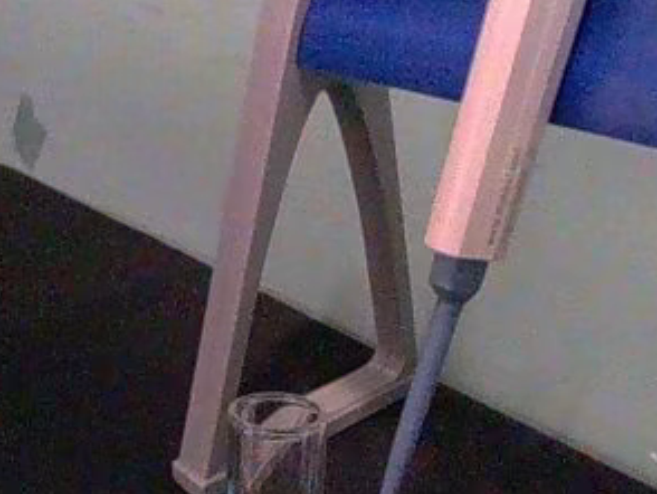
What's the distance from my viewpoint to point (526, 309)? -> The depth is 0.477 m.
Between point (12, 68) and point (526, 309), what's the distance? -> I get 0.565 m.
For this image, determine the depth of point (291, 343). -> 0.561 m, roughly.
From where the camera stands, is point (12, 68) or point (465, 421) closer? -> Closer: point (465, 421)
